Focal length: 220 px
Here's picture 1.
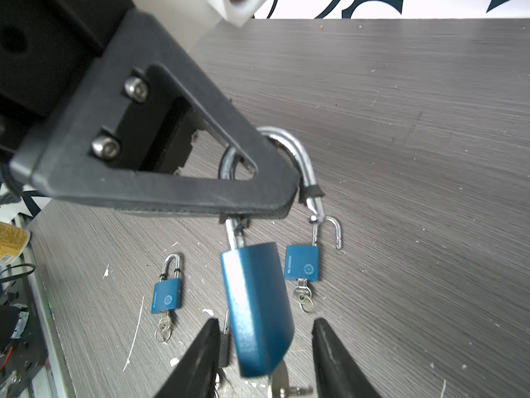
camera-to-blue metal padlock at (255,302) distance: 7.3 centimeters
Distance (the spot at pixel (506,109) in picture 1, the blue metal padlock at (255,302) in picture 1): 35.5 centimeters
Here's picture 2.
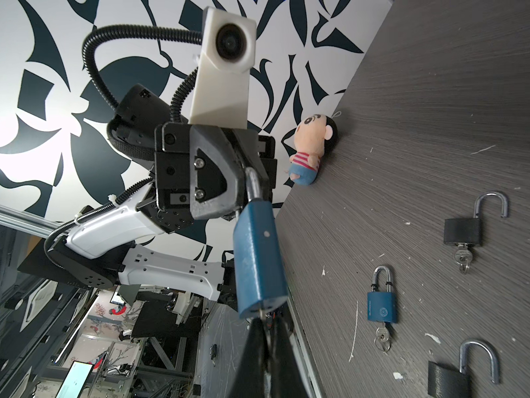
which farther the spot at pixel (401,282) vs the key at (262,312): the spot at pixel (401,282)
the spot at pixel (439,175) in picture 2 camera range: 30.2 centimeters
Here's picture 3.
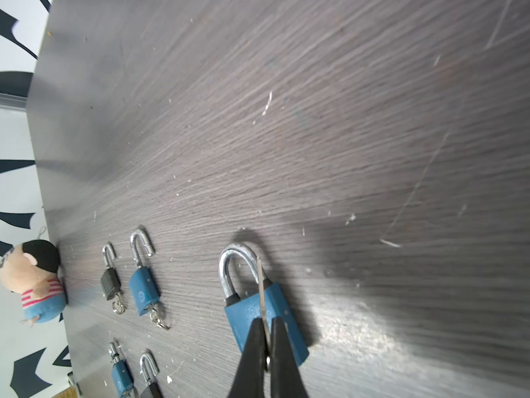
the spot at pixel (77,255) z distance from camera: 42.5 centimeters
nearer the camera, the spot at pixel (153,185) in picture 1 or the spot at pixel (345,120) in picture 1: the spot at pixel (153,185) in picture 1
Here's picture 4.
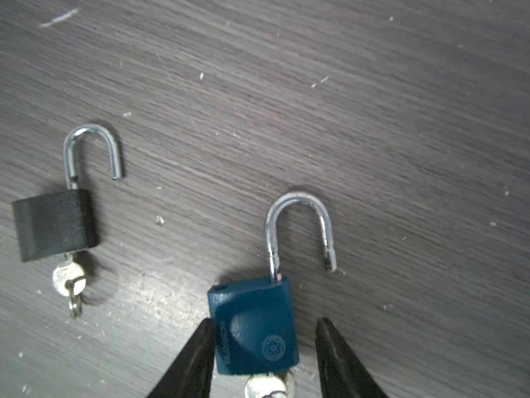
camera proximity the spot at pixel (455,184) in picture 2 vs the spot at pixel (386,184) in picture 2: the spot at pixel (455,184) in picture 2
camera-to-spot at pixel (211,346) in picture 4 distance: 8.7 centimeters
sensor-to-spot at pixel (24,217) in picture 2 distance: 66.2 centimeters
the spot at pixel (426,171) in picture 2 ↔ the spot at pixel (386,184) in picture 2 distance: 6.5 centimeters
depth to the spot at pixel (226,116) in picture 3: 14.5 centimeters
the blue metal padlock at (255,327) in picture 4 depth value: 9.5 centimeters
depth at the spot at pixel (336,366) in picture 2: 33.2 centimeters
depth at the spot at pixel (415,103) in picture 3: 8.3 centimeters
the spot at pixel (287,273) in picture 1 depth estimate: 24.0 centimeters
